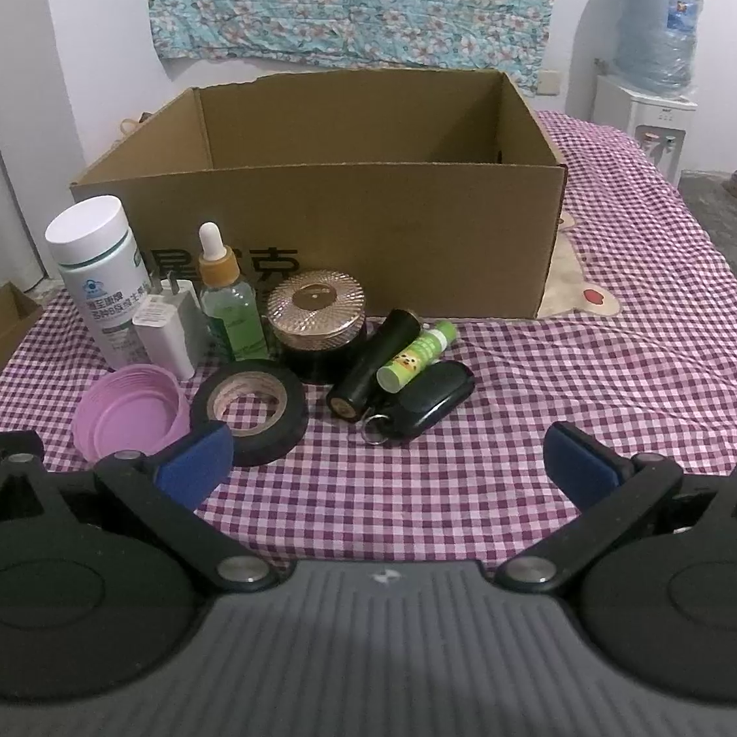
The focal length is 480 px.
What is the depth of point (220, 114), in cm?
46.2
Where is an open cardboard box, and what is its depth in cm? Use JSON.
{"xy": [355, 252], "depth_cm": 31.3}
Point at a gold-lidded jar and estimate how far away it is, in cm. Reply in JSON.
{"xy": [319, 321], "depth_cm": 28.4}
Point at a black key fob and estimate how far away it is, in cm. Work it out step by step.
Location: (433, 399)
Endpoints: (379, 435), (467, 367)
Apparent size = √((467 − 379)² + (435 − 367)²) = 111 px
Actual size ≈ 6.9 cm
Depth = focal length × actual size ÷ apparent size = 480 × 6.9 ÷ 111 = 29.8 cm
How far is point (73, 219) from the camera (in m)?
0.256
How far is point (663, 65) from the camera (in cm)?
119.8
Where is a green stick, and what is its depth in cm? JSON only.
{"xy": [417, 357], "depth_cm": 29.3}
